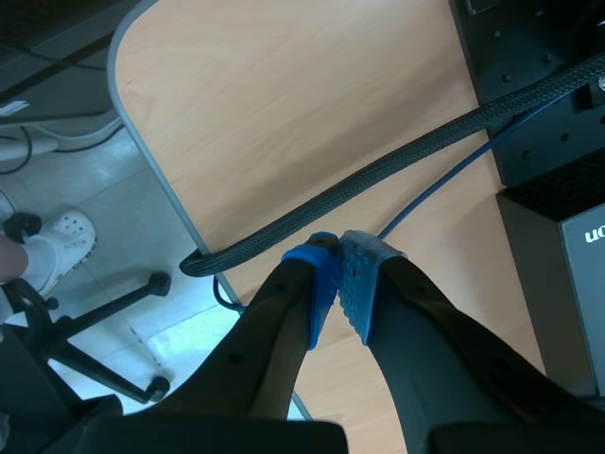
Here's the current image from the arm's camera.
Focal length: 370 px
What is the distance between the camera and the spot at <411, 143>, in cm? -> 25.2 cm, roughly.
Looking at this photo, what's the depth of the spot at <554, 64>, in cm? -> The spot at <554, 64> sits about 26.0 cm away.
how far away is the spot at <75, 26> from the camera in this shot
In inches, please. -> I'd say 16.1 in.
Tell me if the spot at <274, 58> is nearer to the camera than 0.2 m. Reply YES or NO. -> NO
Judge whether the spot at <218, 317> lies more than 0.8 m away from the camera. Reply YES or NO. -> YES
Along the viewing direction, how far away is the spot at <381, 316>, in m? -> Roughly 0.103 m from the viewpoint.
